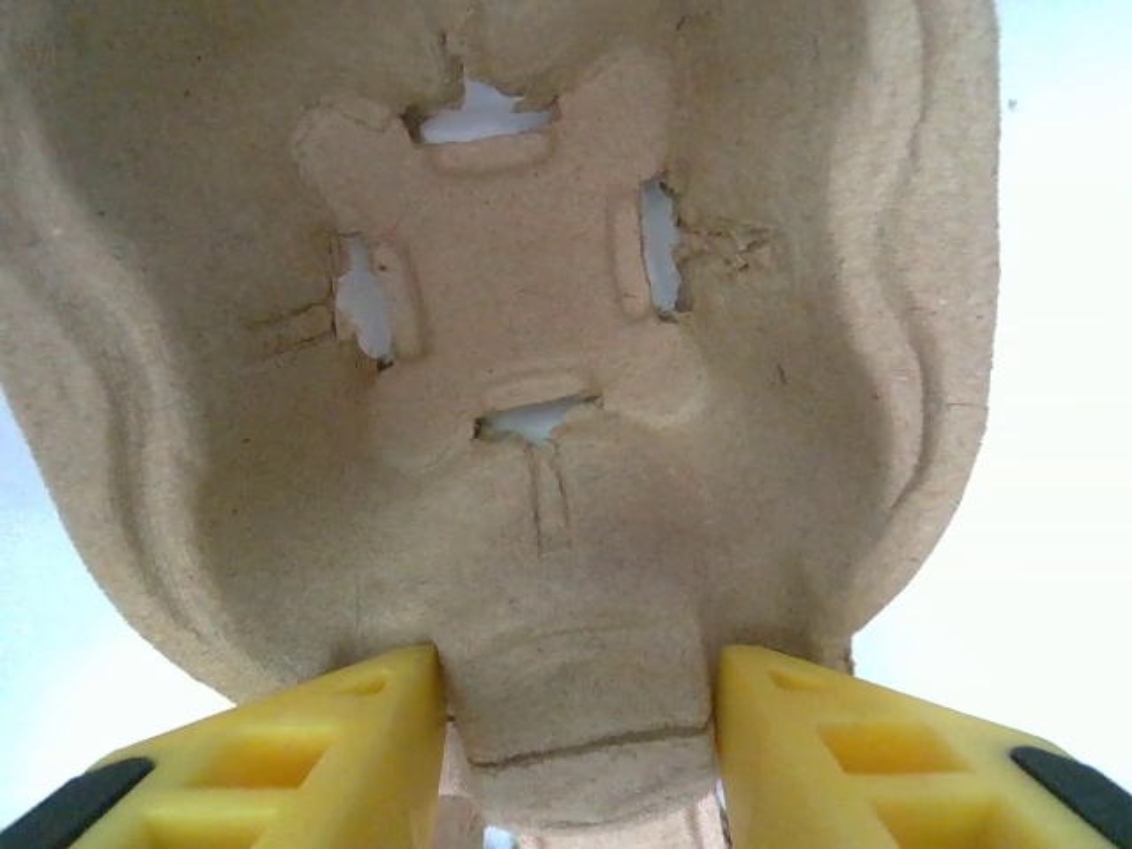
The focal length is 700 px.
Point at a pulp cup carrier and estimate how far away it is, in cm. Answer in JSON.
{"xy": [513, 336], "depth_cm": 11.4}
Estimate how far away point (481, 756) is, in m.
0.084
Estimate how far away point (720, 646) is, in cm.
8.9
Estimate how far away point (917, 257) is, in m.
0.074
